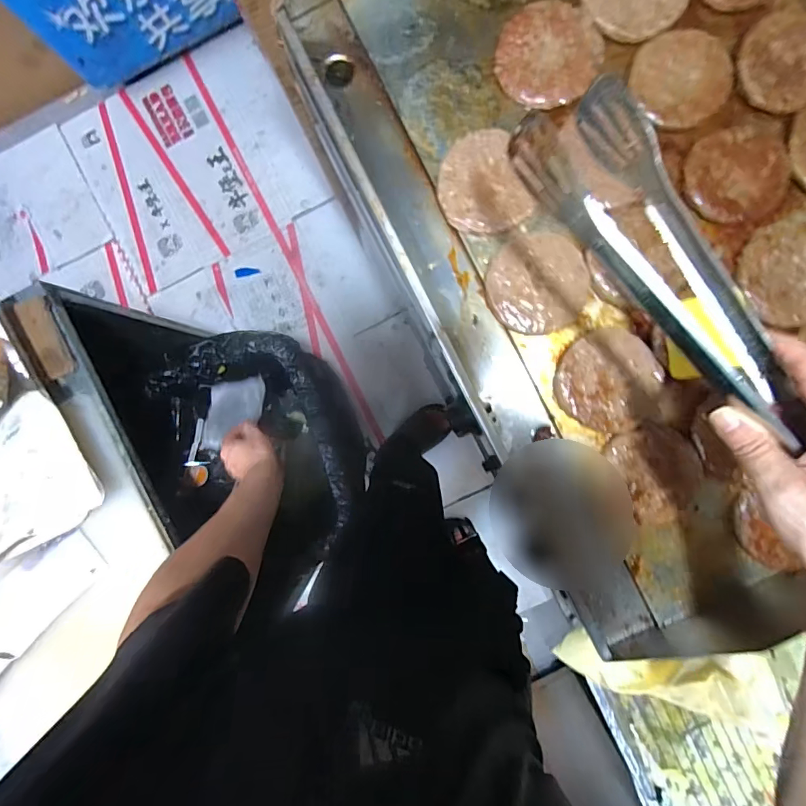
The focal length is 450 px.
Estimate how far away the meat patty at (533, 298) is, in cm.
44.9
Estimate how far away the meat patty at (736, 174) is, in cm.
43.3
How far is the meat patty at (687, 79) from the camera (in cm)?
42.6
